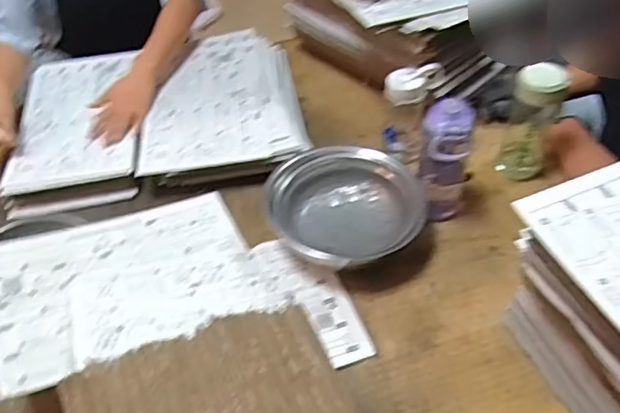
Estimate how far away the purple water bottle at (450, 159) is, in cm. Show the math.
Endpoints: (453, 97), (433, 221)
Actual span ≈ 19.8 cm
Apparent span = √((453 − 433)² + (221 − 97)²) = 126 px
Focal length ≈ 570 px
Distance = focal length × actual span / apparent span = 570 × 19.8 / 126 = 89.6 cm
